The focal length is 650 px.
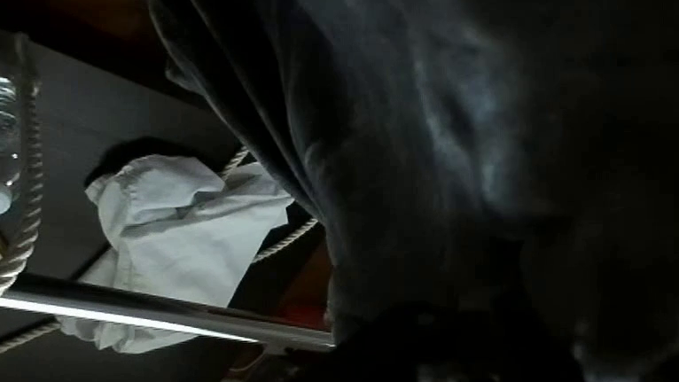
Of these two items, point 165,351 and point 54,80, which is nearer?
point 54,80

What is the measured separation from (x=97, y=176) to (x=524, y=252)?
2.748ft

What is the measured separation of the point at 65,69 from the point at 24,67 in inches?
1.74

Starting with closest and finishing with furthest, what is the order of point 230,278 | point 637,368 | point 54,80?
point 637,368, point 54,80, point 230,278

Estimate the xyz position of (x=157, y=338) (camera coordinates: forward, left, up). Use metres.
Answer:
(0.918, 0.244, -0.200)

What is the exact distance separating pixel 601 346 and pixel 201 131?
2.735ft

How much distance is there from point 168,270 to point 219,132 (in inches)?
7.96

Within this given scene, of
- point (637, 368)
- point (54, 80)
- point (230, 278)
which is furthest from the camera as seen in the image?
point (230, 278)

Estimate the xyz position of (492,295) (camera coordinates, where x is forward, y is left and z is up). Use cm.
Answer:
(12.3, -3.0, -2.0)

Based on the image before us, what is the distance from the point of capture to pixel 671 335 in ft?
0.310

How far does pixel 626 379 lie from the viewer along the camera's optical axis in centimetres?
9.7

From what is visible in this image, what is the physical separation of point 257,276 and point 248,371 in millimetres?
882

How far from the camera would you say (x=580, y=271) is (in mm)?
105

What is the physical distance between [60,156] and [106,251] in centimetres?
16.4

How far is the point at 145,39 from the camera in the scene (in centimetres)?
124.5

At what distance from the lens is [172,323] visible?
46.6cm

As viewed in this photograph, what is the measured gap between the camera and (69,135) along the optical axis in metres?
0.836

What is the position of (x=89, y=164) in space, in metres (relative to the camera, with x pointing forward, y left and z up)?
(0.867, 0.311, 0.033)

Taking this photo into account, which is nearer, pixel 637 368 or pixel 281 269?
pixel 637 368

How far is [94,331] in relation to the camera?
90.0 cm

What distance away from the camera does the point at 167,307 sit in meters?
0.464

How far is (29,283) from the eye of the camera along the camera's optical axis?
413 mm

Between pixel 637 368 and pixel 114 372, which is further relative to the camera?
pixel 114 372
